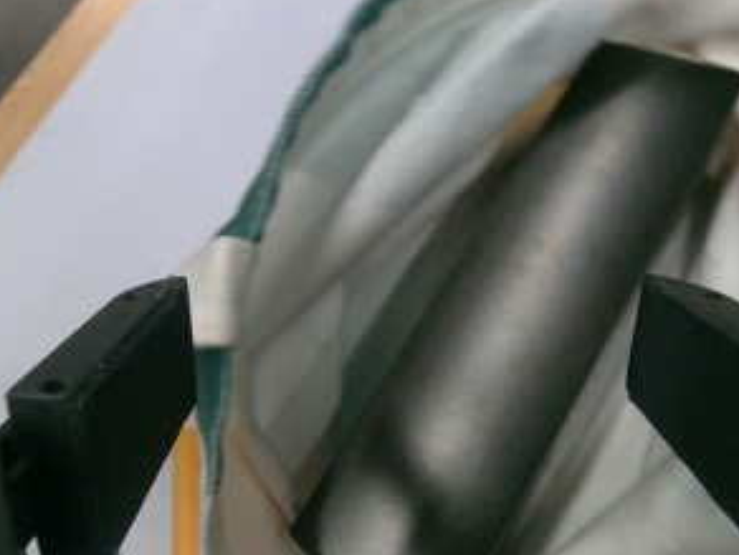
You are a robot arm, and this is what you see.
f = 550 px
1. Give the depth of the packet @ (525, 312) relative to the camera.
16 cm
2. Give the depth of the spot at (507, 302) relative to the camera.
16 cm
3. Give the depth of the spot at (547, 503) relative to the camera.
18 cm
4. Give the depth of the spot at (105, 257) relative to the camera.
29 cm
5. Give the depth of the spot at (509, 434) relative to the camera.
15 cm
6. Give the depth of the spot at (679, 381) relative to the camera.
9 cm
